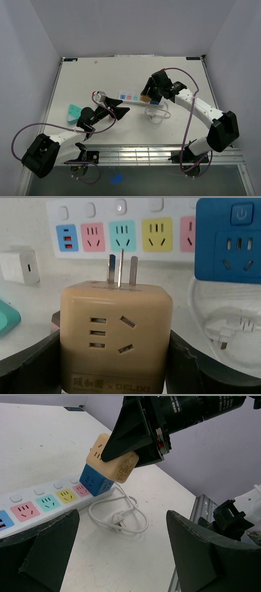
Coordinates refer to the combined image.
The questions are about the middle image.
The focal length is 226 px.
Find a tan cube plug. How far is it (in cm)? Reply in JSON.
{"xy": [116, 338], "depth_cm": 11.0}
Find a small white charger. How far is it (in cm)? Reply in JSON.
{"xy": [20, 266], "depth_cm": 36.3}
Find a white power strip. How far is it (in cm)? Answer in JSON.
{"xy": [171, 200], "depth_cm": 21.7}
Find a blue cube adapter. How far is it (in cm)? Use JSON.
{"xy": [240, 238], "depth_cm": 14.8}
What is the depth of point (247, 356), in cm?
26.2
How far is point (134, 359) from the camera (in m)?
0.112
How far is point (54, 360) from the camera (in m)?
0.113
